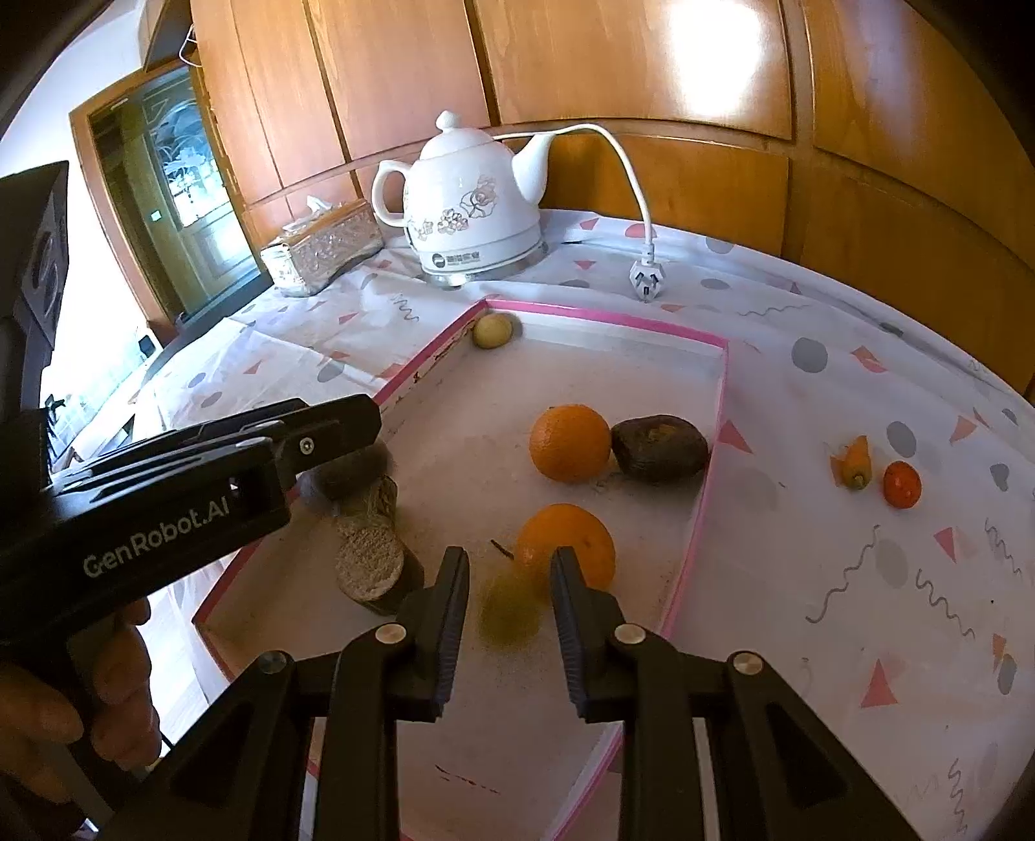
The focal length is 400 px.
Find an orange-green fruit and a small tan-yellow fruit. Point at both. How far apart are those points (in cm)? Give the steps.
Orange-green fruit: pixel (569, 442), depth: about 18.0 cm
Small tan-yellow fruit: pixel (493, 331), depth: about 28.5 cm
Gap across the image: about 9.3 cm
Depth gap = 28.5 - 18.0 = 10.5 cm
Straight-line distance = sqrt(gap across the image^2 + depth gap^2) = sqrt(9.3^2 + 10.5^2) = 14.0 cm
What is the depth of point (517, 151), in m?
0.412
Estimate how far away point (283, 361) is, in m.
0.371
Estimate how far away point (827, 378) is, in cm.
22.5
